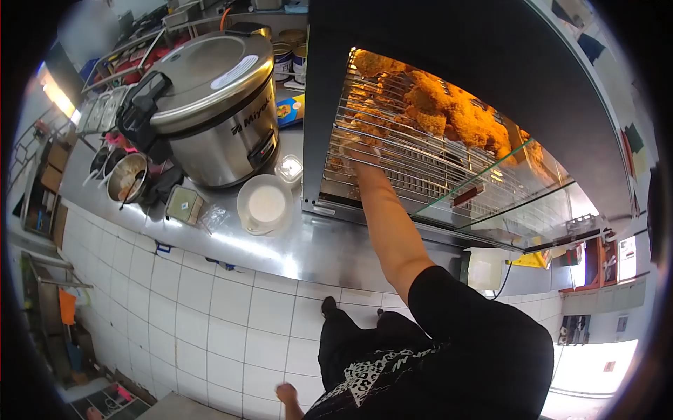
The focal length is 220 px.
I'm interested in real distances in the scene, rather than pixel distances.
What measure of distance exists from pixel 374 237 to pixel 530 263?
0.953 meters

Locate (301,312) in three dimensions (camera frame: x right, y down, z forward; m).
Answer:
(-0.237, 0.662, 1.335)

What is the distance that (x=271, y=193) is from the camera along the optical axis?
593 mm

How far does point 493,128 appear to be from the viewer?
13.19 inches

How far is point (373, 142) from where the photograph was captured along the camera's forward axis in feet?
1.328

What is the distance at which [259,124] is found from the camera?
0.539 metres

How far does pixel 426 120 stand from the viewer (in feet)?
1.059

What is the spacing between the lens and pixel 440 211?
814mm

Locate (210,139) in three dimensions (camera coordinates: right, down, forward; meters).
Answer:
(-0.339, -0.201, 0.481)

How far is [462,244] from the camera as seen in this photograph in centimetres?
63.7

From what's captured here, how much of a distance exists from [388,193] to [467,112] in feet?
0.771

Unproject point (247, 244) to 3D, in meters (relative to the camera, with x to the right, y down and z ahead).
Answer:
(-0.261, 0.089, 0.592)

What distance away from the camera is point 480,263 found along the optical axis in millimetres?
637

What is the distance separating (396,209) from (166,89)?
532 mm

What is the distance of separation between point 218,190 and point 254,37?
48.4cm

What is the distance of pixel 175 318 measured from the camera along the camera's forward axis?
114.3 cm
